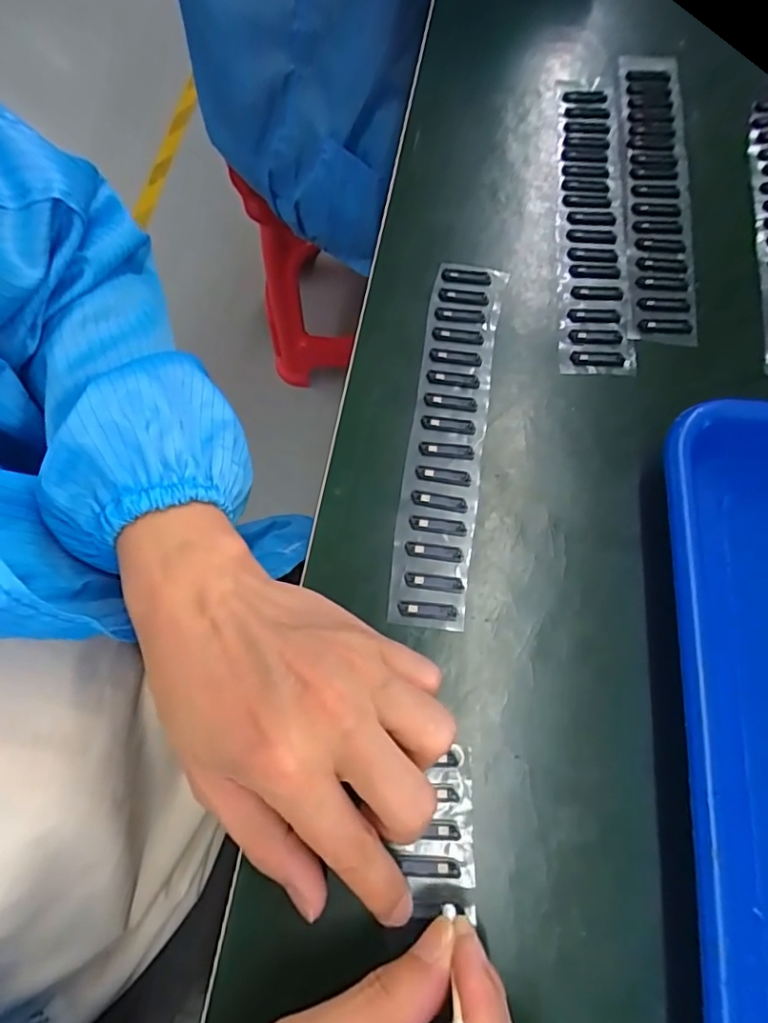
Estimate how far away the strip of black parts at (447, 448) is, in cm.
28.6
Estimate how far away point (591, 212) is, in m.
0.329
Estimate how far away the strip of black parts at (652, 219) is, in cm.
33.3
